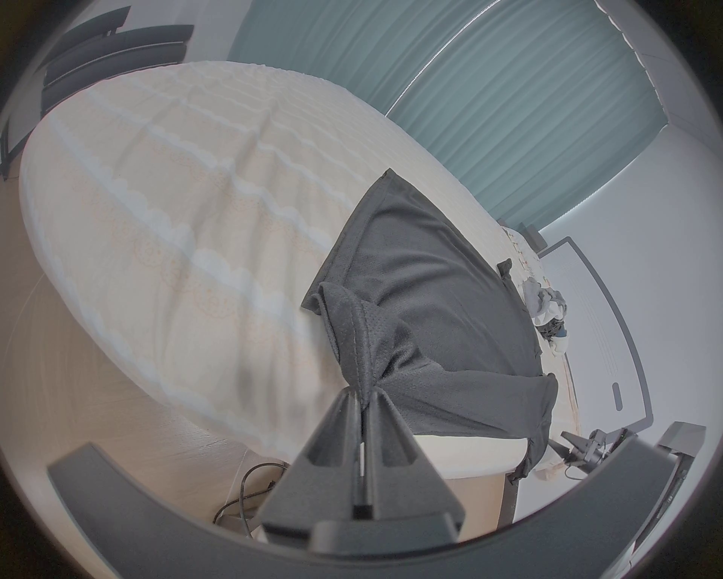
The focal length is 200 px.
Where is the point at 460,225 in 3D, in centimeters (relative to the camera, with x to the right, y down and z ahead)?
(26.0, -16.7, 46.7)

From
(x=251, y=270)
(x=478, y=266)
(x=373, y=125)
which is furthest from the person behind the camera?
(x=373, y=125)

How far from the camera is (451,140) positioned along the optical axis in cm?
119.6

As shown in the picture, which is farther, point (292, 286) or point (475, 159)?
point (475, 159)

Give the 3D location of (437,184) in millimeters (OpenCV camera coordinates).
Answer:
(256, -354, 584)

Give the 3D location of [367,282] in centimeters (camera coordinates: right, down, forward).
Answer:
(0.5, -0.6, 16.2)

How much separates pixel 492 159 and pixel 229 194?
6.034ft

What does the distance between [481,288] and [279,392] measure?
0.35m

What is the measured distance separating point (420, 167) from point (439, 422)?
0.68m

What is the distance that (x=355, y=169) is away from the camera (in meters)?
0.27

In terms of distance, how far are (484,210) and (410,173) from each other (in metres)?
1.00

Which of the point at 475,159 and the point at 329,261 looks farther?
the point at 475,159

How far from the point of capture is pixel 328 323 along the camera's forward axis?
0.363ft

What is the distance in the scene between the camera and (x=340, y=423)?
0.200 ft

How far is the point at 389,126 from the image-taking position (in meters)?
0.77

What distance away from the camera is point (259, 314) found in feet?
0.35

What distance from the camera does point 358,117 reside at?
52.3cm

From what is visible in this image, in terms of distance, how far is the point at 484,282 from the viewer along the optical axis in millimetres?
350

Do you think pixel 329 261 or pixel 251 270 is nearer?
pixel 251 270

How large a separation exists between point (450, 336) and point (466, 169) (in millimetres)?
1705

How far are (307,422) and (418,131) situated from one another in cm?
177.5

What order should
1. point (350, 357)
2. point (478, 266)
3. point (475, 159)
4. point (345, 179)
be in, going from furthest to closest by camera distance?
point (475, 159)
point (478, 266)
point (345, 179)
point (350, 357)

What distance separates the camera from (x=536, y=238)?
135.2 cm
